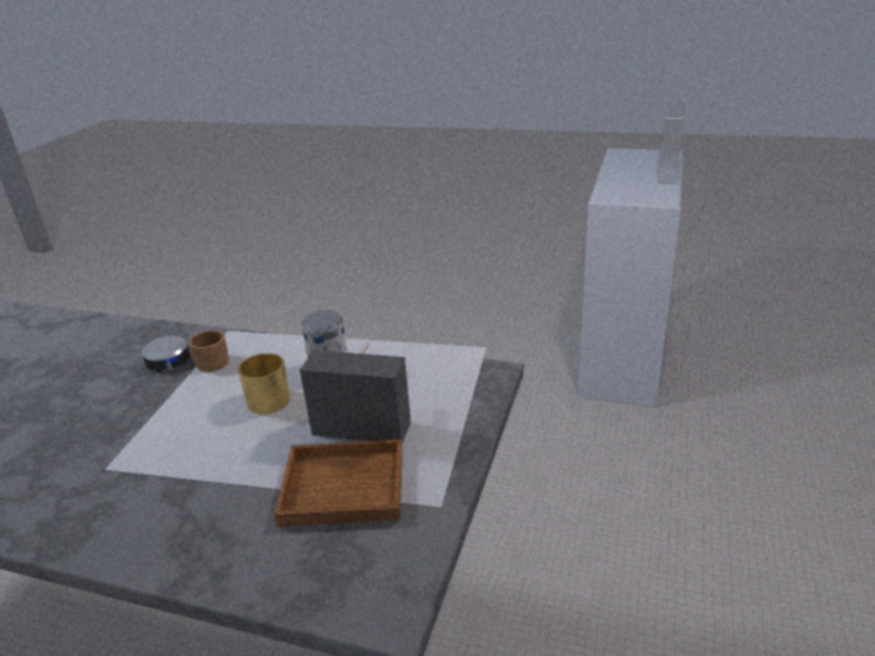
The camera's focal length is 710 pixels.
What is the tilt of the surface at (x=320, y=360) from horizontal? 0 deg
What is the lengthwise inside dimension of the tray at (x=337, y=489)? 159 mm
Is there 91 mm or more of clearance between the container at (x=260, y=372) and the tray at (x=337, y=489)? Yes
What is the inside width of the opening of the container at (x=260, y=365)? 72 mm
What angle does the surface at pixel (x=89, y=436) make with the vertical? 90 deg
